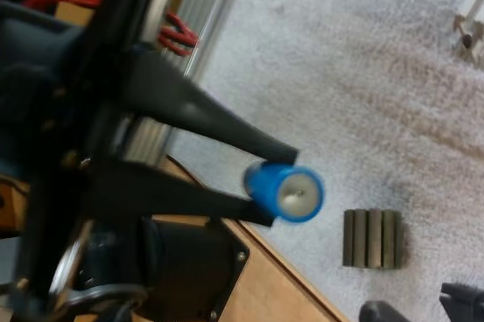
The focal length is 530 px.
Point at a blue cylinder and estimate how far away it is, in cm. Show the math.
Pixel: (289, 192)
Opposite edges: (279, 216), (287, 165)
Span in pixels = √((287 - 279)² + (216 - 165)²) = 52 px
True span ≈ 1.6 cm
Distance = focal length · true span / span in pixels = 530 · 1.6 / 52 = 16.3 cm
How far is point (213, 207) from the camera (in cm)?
20.2
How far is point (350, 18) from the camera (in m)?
0.46
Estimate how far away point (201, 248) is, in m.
0.51
